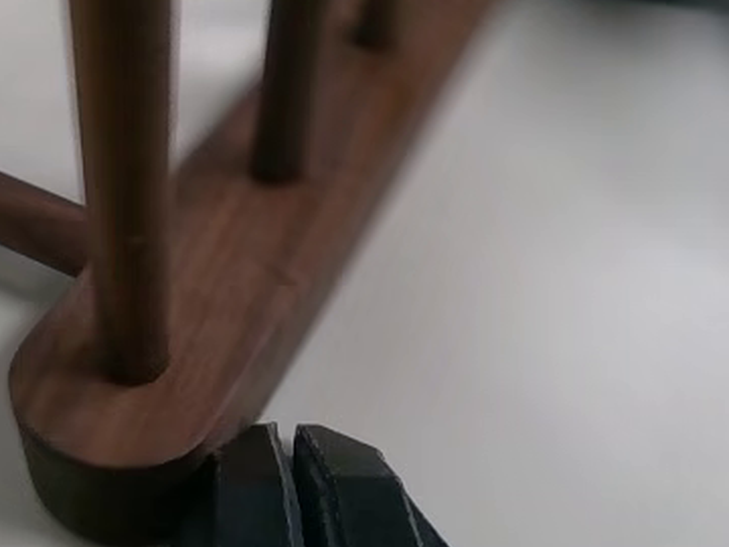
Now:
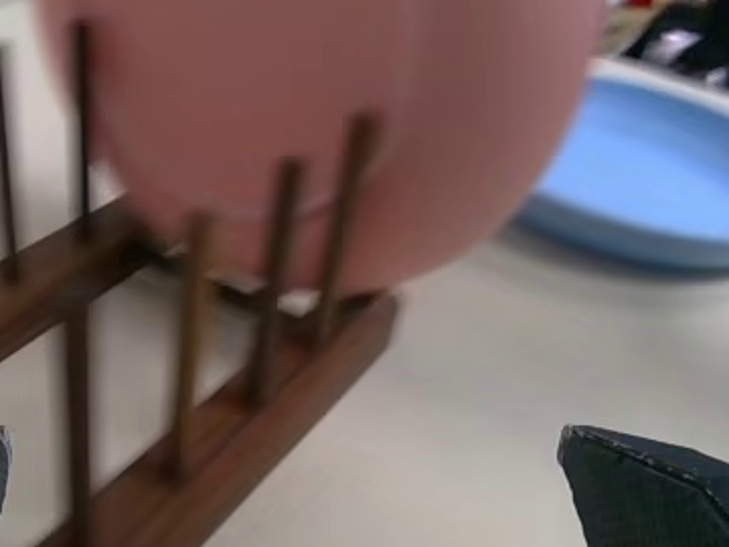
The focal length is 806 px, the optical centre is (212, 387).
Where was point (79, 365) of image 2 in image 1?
moved
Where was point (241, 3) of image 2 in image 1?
out of view
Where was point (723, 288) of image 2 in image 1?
out of view
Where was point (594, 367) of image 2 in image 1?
out of view
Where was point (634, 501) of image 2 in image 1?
on the gripper
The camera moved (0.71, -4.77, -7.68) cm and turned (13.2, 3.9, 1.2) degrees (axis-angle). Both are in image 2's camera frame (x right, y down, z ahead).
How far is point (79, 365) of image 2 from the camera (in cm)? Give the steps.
Match in image 1: it moved, so can't triangulate
Estimated depth ~ 15.5 cm
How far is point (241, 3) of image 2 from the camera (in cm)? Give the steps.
Match in image 1: out of view, so can't triangulate
Estimated depth ~ 22.3 cm
